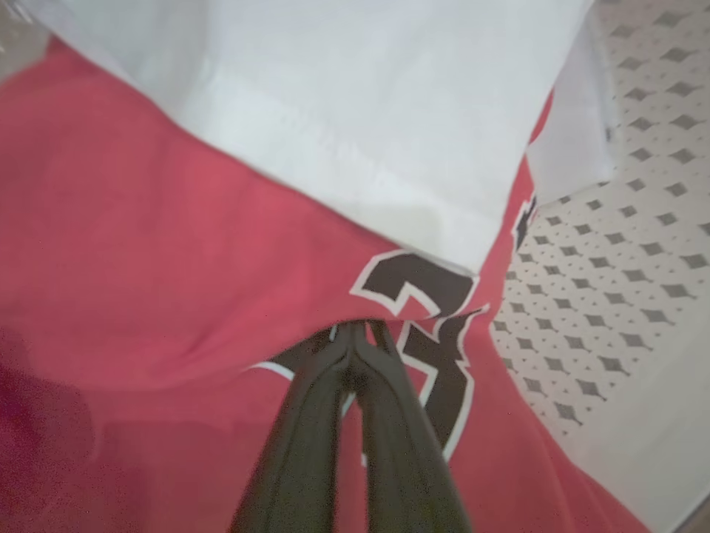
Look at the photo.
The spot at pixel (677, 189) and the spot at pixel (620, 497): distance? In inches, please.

4.6 in.

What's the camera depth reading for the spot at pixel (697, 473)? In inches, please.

4.1 in.

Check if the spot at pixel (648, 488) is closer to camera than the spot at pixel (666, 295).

Yes.

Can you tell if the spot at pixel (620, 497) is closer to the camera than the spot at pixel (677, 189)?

Yes.

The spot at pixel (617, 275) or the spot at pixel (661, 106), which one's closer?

The spot at pixel (661, 106).

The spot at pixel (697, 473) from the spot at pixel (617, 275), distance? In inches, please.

3.1 in.

